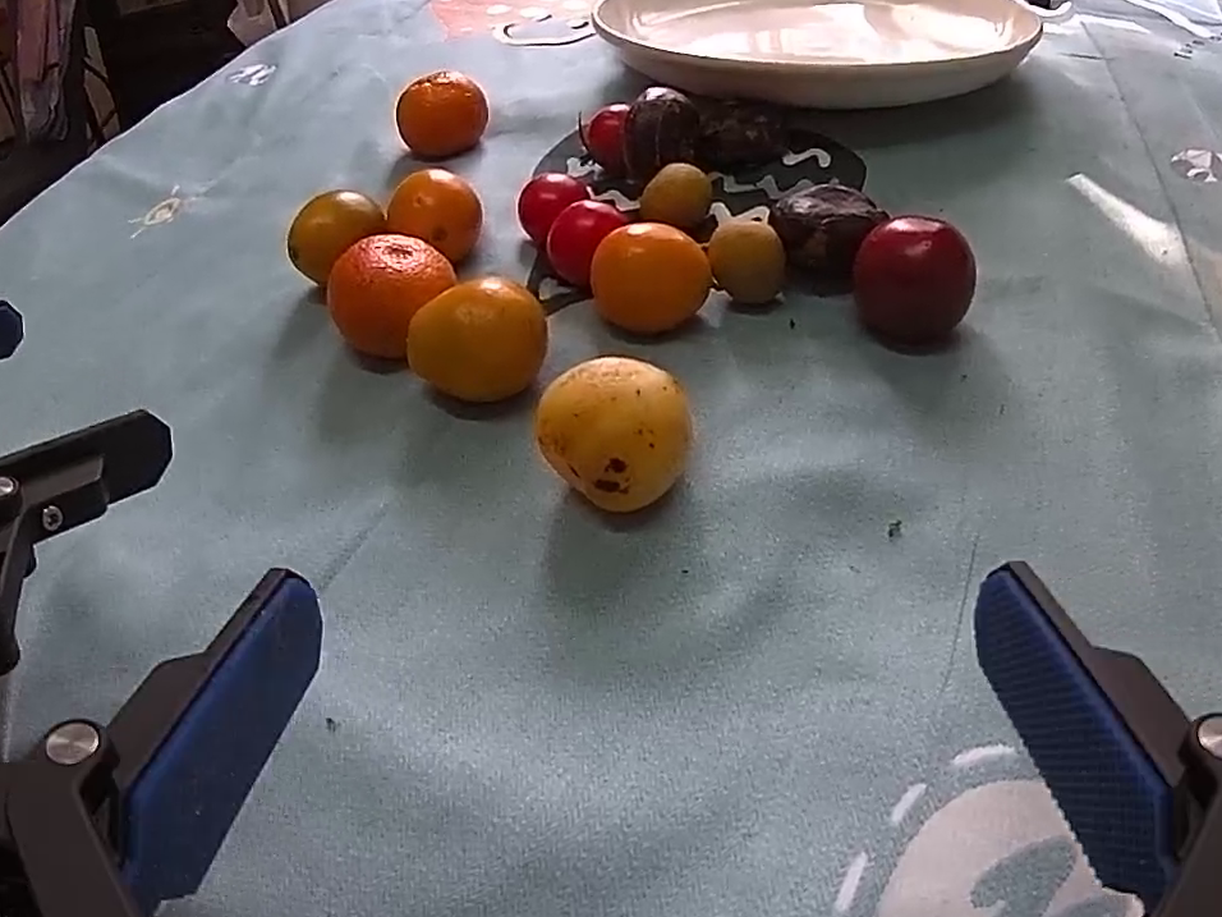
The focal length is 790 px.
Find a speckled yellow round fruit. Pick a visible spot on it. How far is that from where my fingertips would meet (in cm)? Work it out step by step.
Where the fingertips would meet: at (659, 565), depth ≈ 12.9 cm
Speckled yellow round fruit: at (615, 430), depth ≈ 18.4 cm
Forward = object depth - fingertip depth = 18.4 - 12.9 = 5.5 cm
Right of the fingertips ≈ -1.0 cm
Down from the fingertips ≈ -1.7 cm
Distance = sqrt(forward^2 + right^2 + down^2) = sqrt(5.5^2 + (-1.0)^2 + (-1.7)^2) = 5.8 cm
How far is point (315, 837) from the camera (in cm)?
12.6
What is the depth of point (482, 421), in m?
0.229
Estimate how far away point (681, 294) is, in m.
0.242
